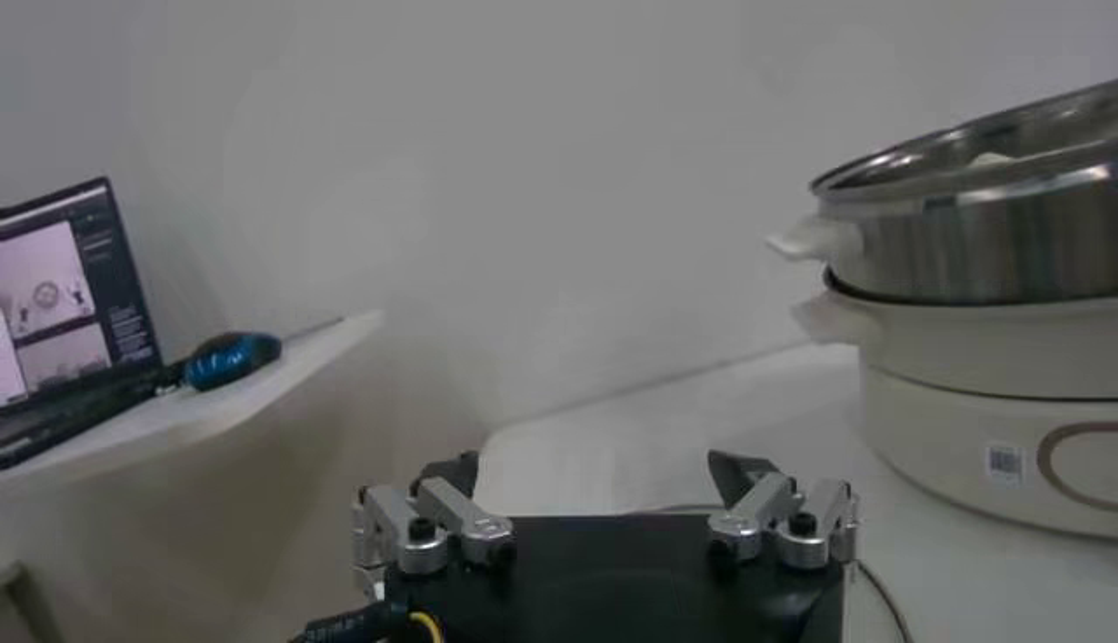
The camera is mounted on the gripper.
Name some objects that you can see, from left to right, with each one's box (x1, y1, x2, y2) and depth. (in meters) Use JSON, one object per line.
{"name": "black laptop", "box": [0, 178, 162, 468], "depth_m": 0.691}
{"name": "stainless steel steamer pot", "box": [769, 80, 1118, 306], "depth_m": 0.271}
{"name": "white electric cooker", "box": [769, 82, 1118, 536], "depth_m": 0.298}

